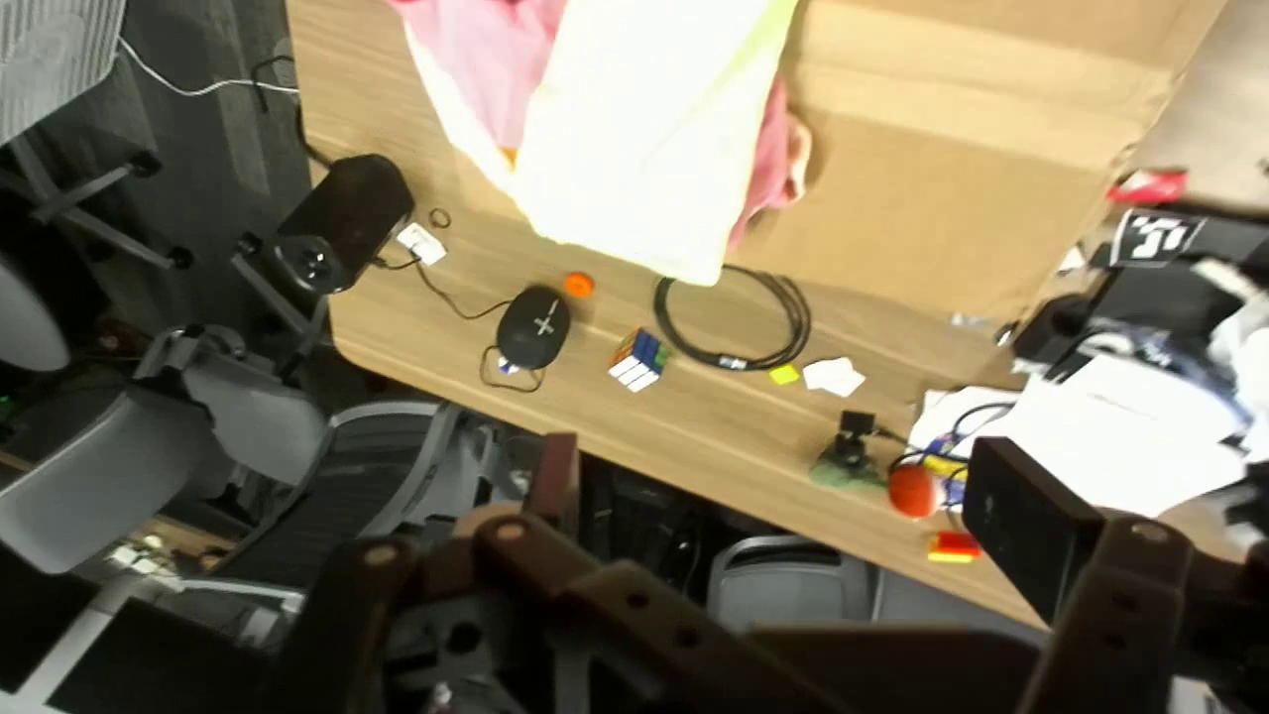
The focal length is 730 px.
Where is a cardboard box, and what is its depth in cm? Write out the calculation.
Pixel: (980, 105)
Opposite edges: (790, 85), (1121, 167)
Span in pixels = √((1121 − 790)² + (167 − 85)²) = 341 px
Physical span ≈ 21.4 cm
Distance = focal length × physical span ÷ span in pixels = 730 × 21.4 ÷ 341 = 45.8 cm
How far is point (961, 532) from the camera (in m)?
1.262
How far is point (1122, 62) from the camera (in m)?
0.416
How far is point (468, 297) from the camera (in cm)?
118.1
